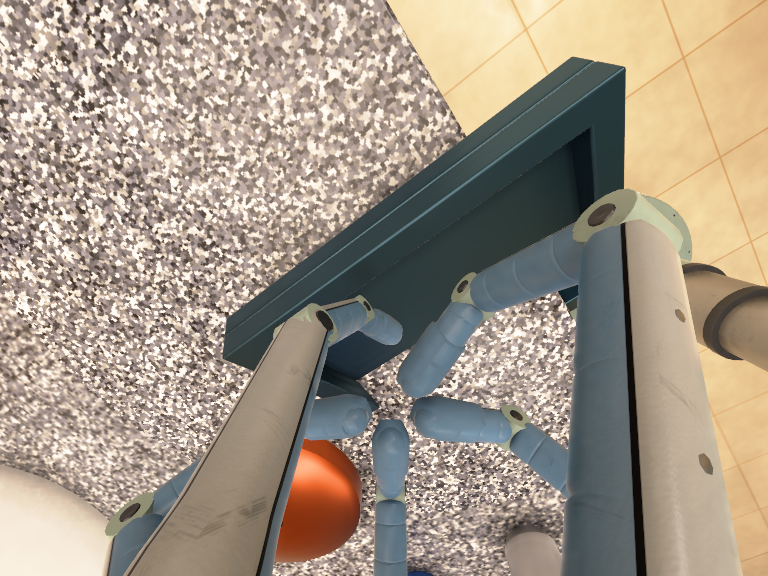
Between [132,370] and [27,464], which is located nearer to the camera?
[132,370]

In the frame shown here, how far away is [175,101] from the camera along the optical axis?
233 mm

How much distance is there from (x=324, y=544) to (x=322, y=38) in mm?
480

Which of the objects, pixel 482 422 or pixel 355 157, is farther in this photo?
pixel 355 157

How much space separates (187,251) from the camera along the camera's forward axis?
0.270 meters

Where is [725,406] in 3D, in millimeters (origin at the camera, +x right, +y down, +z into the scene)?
(1493, 518, 1345)

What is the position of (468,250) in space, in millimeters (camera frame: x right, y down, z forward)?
(63, -28, 230)

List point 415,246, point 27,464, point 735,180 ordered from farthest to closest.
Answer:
point 735,180 → point 27,464 → point 415,246

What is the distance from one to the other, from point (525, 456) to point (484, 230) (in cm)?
15.0

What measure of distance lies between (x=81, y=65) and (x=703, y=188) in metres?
1.576

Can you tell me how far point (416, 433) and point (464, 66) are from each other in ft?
3.552

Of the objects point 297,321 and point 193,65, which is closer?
point 297,321

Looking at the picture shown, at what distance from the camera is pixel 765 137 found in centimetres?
100.7

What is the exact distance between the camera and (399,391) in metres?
0.312

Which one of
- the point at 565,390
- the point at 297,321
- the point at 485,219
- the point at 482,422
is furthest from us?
the point at 565,390

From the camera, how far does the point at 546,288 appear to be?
3.13 inches

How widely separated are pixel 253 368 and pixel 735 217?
1.625 meters

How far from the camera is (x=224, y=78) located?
0.227 meters

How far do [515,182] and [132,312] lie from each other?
348 mm

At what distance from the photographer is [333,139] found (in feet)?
0.783

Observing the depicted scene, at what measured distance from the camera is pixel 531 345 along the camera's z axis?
29.2 centimetres

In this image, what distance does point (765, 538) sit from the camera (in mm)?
1600

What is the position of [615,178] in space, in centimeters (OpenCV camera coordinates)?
(14.6, -6.9, 19.4)
